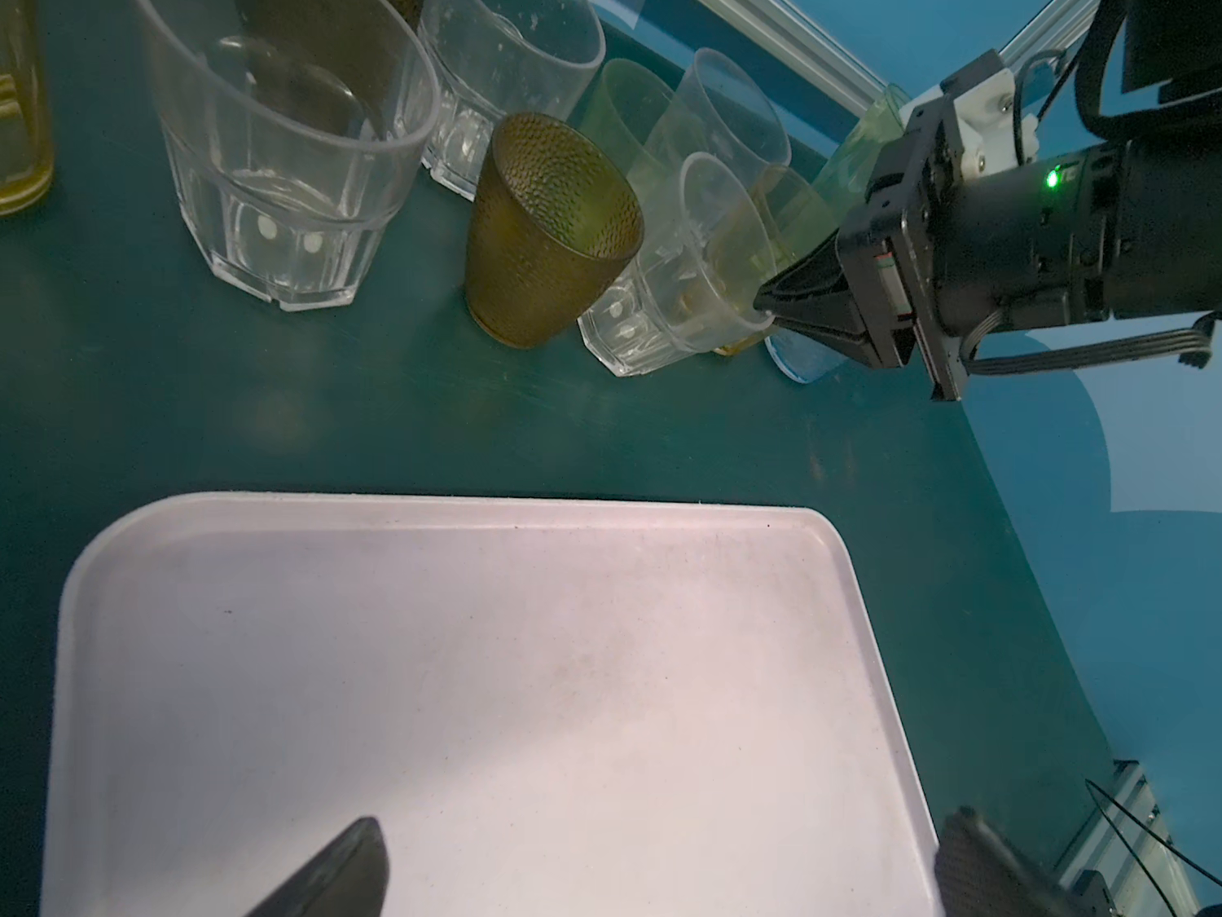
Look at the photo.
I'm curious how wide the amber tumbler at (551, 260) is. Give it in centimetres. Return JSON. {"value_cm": 6.7}
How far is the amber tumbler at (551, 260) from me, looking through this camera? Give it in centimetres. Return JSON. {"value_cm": 23.0}
